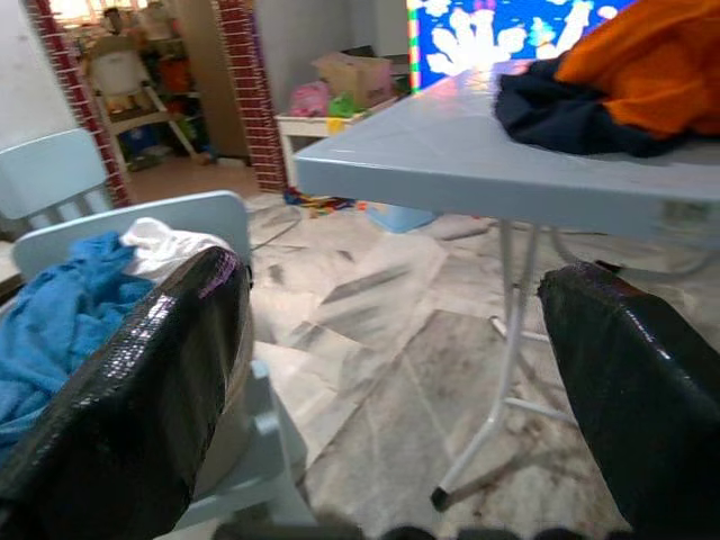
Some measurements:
The spot at 354,491 has a depth from the camera of 96.6 centimeters.
The spot at 23,419 sits 41.7 centimeters from the camera.
Looking at the spot at 597,357 and the spot at 452,362, what sits nearer the lens is the spot at 597,357.
From the camera's viewpoint, the farther of the spot at 234,500 and the spot at 468,374 is the spot at 468,374.
A straight line from the spot at 452,362 to the spot at 468,374 would be 5.8 centimeters long.
In this image, the depth of the spot at 501,501 is roughly 91.1 centimeters.
